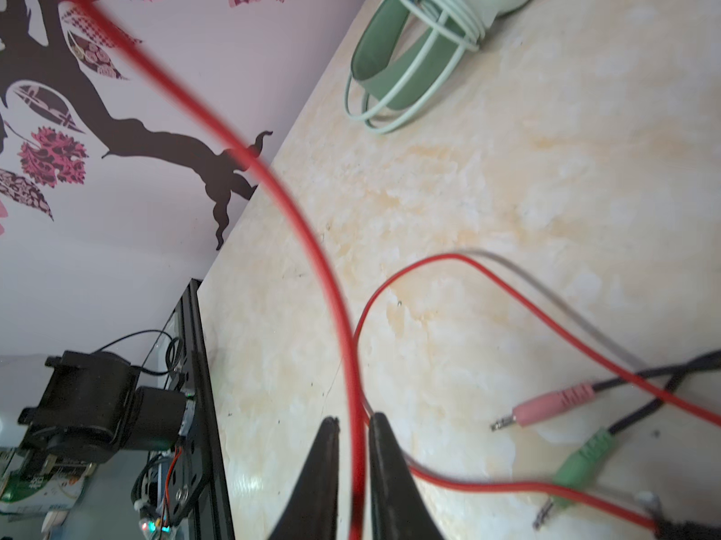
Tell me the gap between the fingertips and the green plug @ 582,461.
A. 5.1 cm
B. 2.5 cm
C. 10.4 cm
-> C. 10.4 cm
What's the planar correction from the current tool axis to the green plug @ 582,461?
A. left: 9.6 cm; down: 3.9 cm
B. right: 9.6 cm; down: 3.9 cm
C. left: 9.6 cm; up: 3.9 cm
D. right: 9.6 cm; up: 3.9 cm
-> B. right: 9.6 cm; down: 3.9 cm
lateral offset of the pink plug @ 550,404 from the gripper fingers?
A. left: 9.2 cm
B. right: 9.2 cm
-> B. right: 9.2 cm
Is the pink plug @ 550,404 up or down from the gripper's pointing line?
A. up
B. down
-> B. down
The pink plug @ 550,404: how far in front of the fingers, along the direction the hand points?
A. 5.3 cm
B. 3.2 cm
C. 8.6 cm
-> B. 3.2 cm
